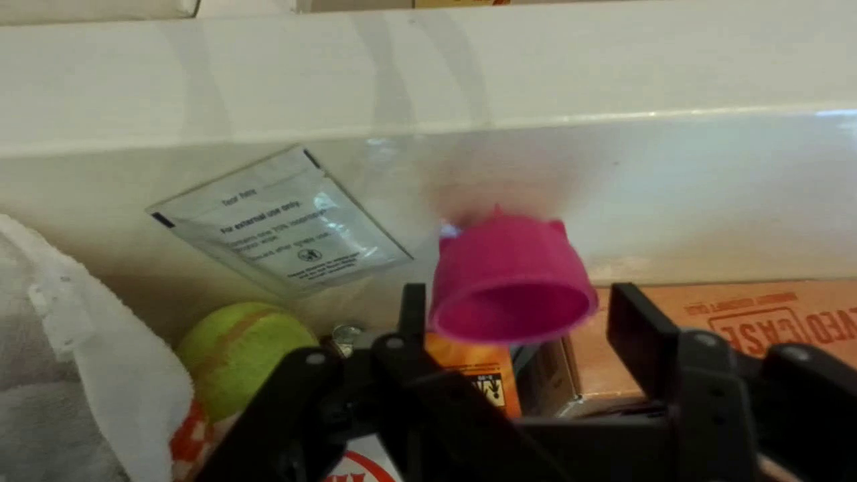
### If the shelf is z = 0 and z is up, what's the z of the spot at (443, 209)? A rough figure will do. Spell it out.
zero centimetres

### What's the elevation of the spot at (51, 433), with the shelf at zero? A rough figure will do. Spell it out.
six centimetres

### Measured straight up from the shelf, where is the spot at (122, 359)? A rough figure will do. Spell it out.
five centimetres

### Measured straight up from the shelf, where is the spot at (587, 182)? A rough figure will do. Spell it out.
zero centimetres

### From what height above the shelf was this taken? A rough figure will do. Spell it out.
eleven centimetres

